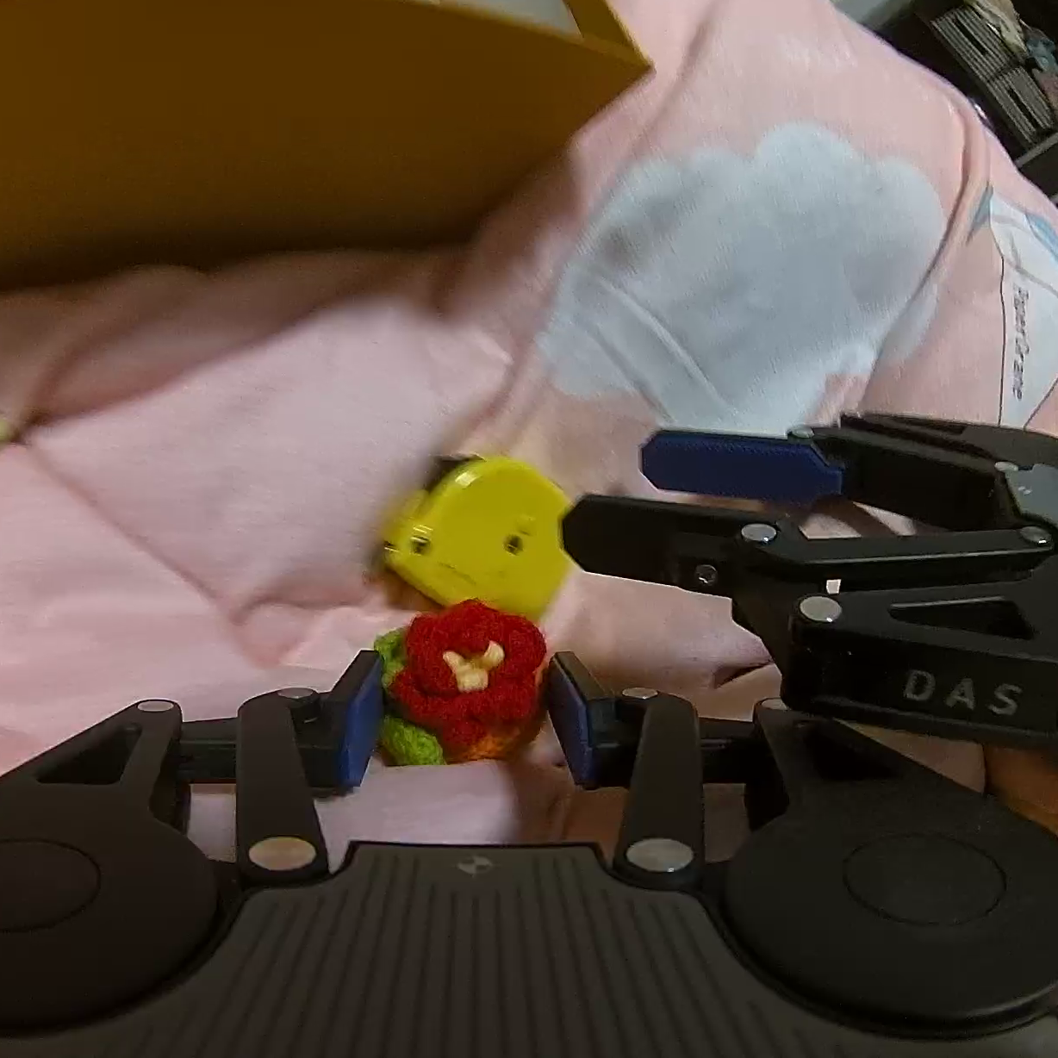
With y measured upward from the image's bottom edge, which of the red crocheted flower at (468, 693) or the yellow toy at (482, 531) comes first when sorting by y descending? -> the yellow toy
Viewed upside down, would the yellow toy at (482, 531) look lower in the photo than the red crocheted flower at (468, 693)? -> yes
